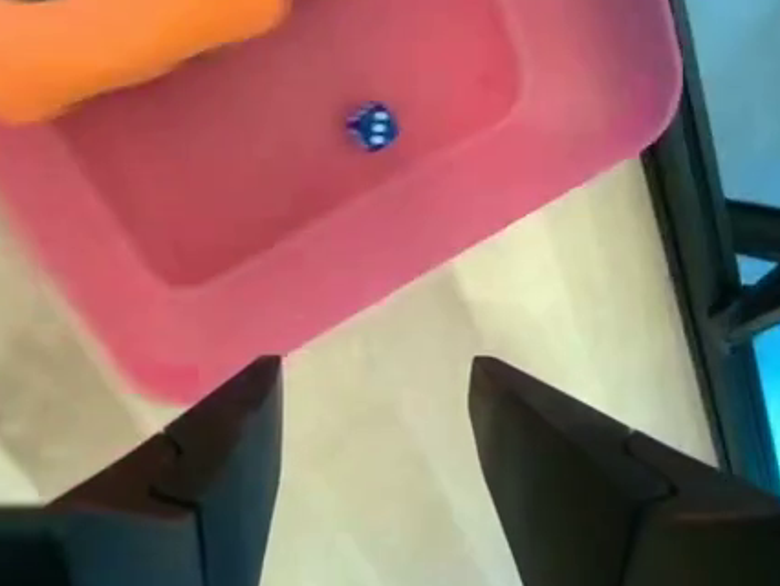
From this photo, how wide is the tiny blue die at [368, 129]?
1.8 centimeters.

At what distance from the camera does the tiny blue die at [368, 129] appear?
22.2 centimeters.

